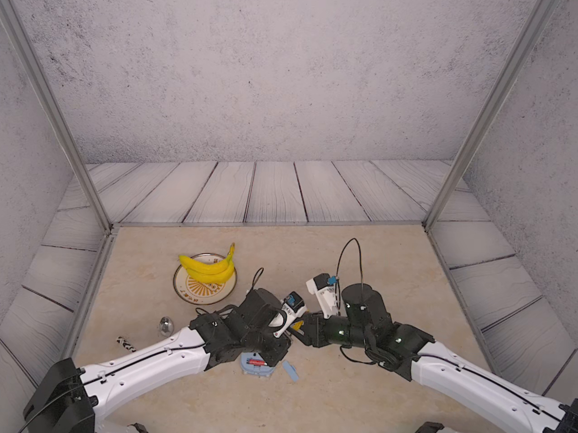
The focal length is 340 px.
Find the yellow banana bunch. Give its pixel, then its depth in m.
(215, 272), 1.041 m
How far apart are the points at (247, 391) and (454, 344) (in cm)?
58.5
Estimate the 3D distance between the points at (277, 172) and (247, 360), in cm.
59.4
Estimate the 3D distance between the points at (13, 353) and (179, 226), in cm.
64.7
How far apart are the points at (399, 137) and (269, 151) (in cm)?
39.1
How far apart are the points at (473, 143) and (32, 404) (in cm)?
120.4
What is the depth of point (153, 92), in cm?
91.9
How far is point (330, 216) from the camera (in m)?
1.256
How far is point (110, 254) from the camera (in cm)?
117.2
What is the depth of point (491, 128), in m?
0.956
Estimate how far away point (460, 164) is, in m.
1.057
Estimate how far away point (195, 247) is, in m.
1.188
